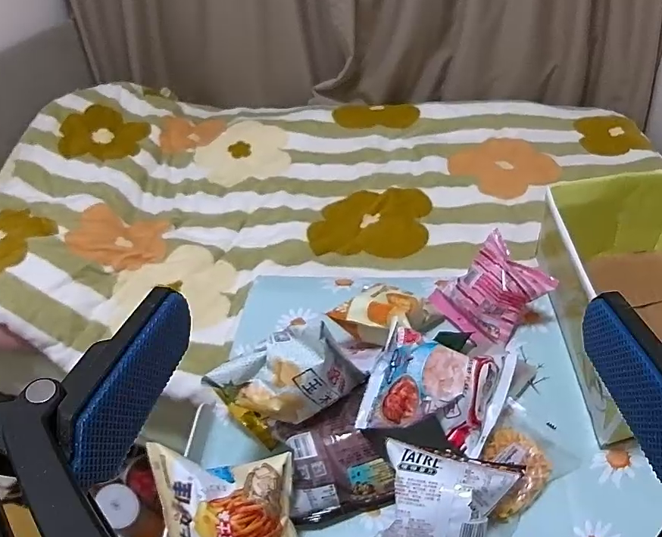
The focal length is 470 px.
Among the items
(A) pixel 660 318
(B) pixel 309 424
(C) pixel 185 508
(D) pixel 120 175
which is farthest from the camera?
(D) pixel 120 175

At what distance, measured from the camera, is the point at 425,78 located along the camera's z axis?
61.65 inches

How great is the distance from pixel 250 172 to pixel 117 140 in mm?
457

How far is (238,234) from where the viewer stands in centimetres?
103.6

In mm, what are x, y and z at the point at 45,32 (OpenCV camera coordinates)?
(-1052, -749, 1279)

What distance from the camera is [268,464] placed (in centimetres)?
36.7

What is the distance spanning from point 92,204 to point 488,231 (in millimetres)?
939

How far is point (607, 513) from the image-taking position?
13.71 inches

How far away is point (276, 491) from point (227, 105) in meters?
1.610

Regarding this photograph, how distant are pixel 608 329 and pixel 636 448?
41.6 cm

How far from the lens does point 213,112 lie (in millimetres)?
1588

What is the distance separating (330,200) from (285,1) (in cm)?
80.0

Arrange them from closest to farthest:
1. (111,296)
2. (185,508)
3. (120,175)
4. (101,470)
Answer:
(101,470), (185,508), (111,296), (120,175)

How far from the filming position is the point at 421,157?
48.36 inches

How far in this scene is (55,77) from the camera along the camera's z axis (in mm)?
1345

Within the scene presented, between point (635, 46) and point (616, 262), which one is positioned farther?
point (635, 46)

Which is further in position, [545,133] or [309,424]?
[545,133]

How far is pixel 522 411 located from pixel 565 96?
4.777ft

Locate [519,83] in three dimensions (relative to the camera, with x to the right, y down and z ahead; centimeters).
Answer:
(67.2, -64.7, 147.8)

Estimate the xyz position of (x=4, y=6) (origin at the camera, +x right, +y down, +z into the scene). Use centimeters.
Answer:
(-113.0, -75.7, 108.6)

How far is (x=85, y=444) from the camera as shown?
0.257ft

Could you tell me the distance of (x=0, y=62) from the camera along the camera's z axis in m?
1.094
